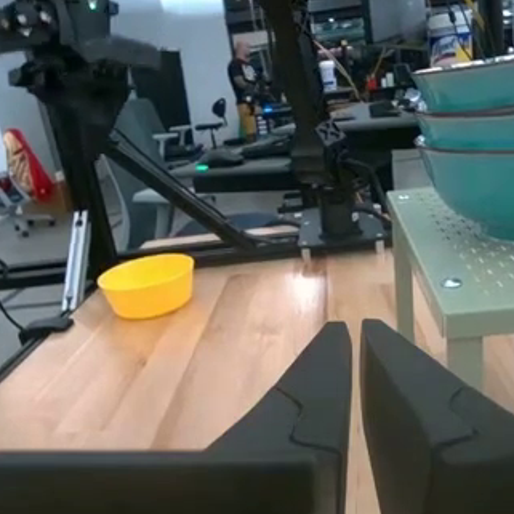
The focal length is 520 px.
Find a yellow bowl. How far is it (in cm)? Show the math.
Location: (141, 295)
Edges: (105, 295), (193, 279)
Span in the image = sqrt((193 - 105)^2 + (295 - 279)^2) = 89 px
Physical span ≈ 10.5 cm
Distance = focal length * physical span / span in the image = 520 * 10.5 / 89 = 61.3 cm
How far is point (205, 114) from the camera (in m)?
5.709
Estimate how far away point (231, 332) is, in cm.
56.4
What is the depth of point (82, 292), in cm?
71.5
